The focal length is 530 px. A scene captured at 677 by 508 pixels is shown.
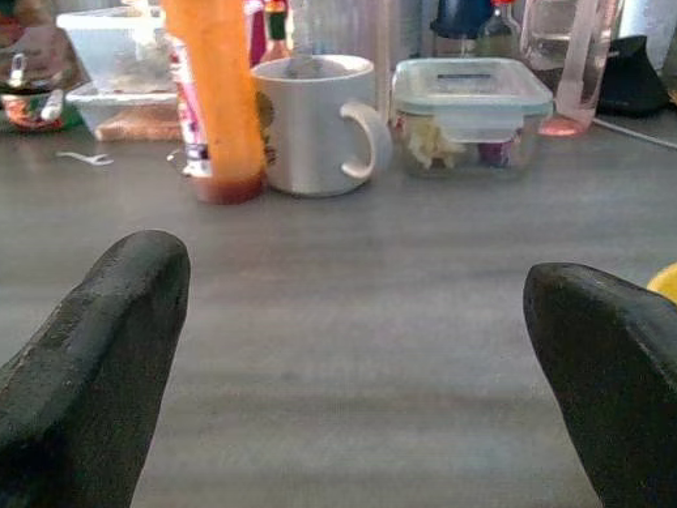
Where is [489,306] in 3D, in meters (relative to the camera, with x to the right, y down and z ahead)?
(0.074, 0.026, 0.266)

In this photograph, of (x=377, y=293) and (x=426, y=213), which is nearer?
(x=377, y=293)

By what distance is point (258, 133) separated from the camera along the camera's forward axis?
0.37 m

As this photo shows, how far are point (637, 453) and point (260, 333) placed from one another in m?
0.20

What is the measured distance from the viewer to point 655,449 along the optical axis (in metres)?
0.07

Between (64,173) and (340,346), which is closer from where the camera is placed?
(340,346)

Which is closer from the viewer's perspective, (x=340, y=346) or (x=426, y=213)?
(x=340, y=346)

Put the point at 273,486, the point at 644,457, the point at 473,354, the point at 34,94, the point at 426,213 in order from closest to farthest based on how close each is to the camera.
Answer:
the point at 644,457 → the point at 273,486 → the point at 473,354 → the point at 426,213 → the point at 34,94

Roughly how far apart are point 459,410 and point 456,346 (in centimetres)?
3.8

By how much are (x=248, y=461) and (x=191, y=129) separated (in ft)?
0.78

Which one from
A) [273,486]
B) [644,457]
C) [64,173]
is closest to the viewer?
[644,457]

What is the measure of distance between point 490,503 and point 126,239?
148mm

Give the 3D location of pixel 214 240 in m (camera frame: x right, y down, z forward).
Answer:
(-0.078, -0.009, 0.332)

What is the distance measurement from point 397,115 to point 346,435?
10.18 inches

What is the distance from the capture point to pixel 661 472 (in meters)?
0.07

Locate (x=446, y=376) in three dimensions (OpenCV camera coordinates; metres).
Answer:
(0.045, 0.051, 0.226)

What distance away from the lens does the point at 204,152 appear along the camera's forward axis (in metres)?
0.36

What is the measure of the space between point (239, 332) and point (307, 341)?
0.03 metres

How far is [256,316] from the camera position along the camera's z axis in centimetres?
26.4

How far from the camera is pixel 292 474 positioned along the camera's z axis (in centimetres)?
18.7

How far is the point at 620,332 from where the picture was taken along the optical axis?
0.07m

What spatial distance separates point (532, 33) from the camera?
0.46 meters

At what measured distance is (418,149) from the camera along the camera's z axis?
1.277 feet
